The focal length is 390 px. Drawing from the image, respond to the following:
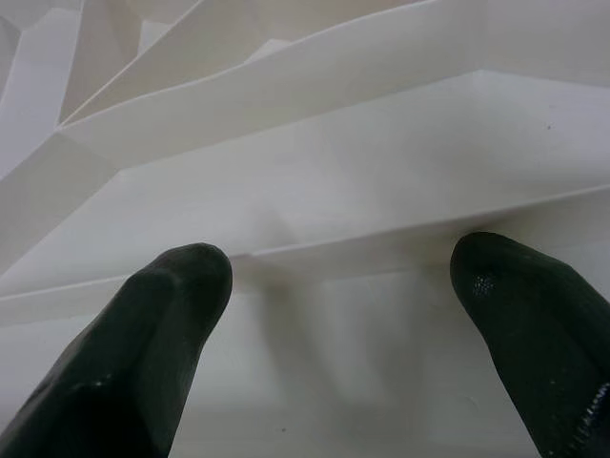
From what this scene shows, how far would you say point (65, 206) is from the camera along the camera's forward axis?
195 millimetres

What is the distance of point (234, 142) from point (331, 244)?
86 mm

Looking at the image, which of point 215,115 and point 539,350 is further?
point 215,115

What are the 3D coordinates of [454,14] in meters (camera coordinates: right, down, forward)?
(0.046, -0.066, 0.116)

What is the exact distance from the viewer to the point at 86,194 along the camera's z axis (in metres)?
0.195

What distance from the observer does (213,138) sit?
0.174 metres

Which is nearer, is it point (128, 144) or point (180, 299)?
point (180, 299)

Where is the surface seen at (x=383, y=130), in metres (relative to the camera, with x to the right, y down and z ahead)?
(0.029, -0.037, 0.143)

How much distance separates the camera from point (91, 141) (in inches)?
7.11

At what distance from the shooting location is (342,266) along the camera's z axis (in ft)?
0.379

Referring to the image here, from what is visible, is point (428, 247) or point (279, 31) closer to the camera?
point (428, 247)

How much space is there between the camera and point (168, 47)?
0.176 m

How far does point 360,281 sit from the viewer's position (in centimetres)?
11.5

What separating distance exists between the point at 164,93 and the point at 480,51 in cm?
12.0

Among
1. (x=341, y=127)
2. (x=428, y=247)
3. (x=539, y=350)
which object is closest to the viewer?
(x=539, y=350)

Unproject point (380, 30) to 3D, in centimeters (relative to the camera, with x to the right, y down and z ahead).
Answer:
(2.4, -6.5, 12.3)

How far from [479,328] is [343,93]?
0.101m

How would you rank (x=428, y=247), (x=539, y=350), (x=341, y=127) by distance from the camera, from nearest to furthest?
(x=539, y=350)
(x=428, y=247)
(x=341, y=127)

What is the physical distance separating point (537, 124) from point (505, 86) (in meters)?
0.019

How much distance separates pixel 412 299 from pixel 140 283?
72mm

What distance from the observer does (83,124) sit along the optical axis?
0.567 ft

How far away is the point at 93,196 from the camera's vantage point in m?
0.197

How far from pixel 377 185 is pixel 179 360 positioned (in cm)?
9.1
